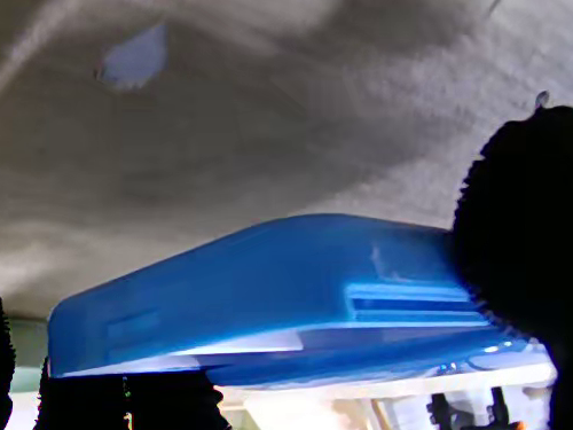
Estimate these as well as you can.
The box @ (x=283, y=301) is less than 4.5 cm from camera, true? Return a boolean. False
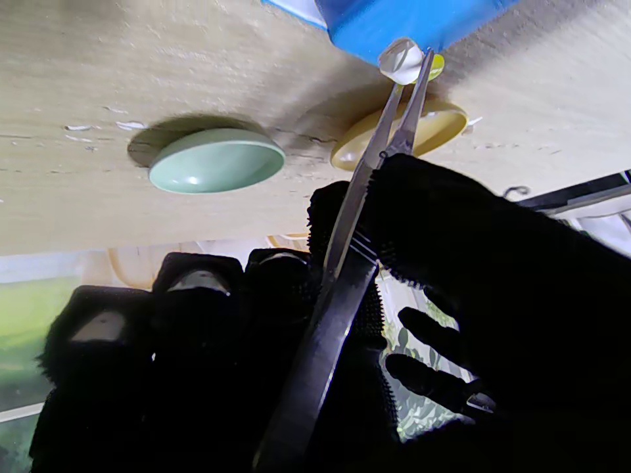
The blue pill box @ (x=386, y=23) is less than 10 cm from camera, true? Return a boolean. False
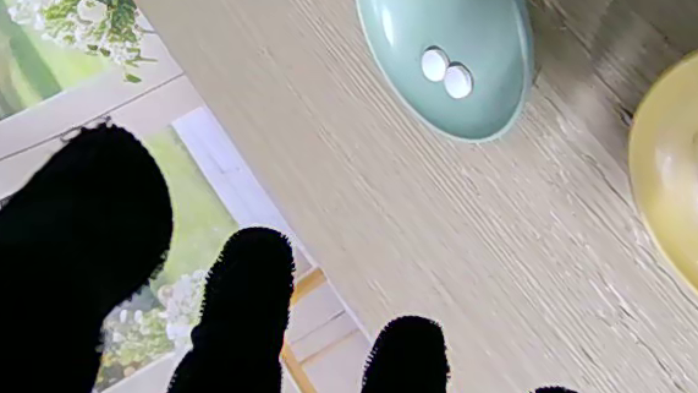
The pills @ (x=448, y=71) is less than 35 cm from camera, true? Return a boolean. True
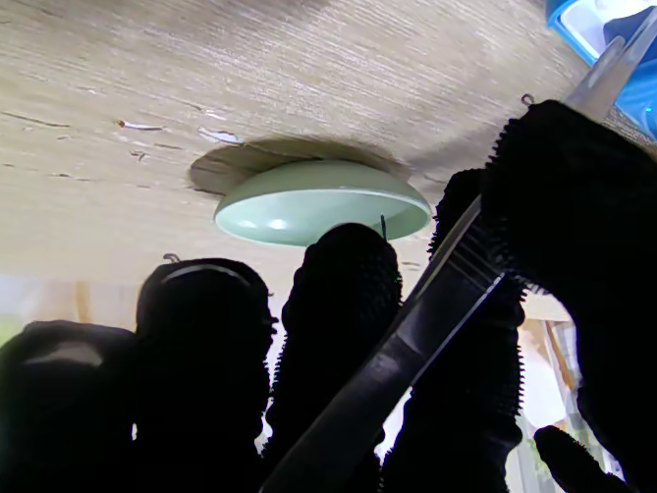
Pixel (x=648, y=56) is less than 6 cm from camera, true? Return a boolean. False
